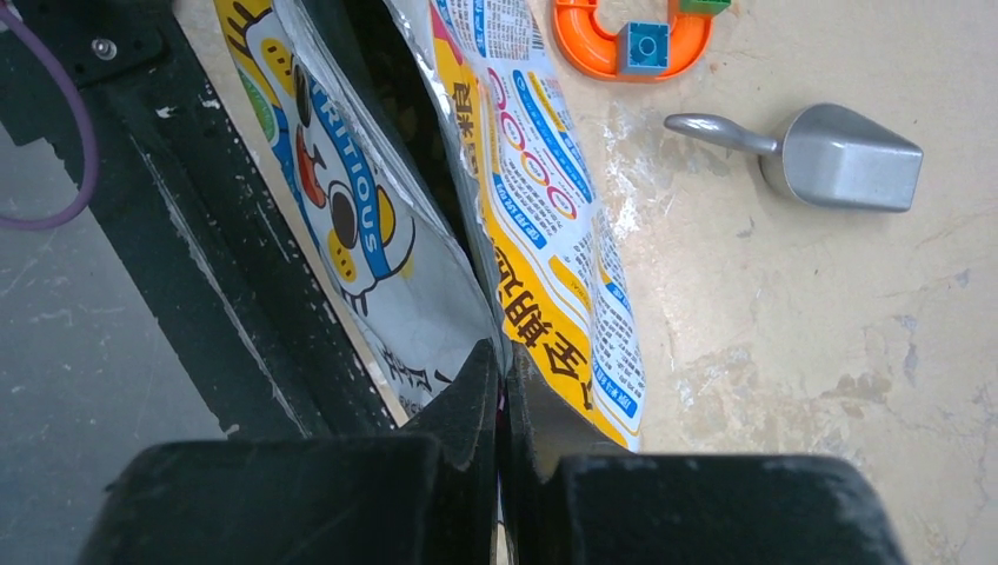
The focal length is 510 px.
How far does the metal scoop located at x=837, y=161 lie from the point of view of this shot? approx. 0.420 metres
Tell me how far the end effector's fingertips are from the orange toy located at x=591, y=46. approx. 0.323 metres
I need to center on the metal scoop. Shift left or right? right
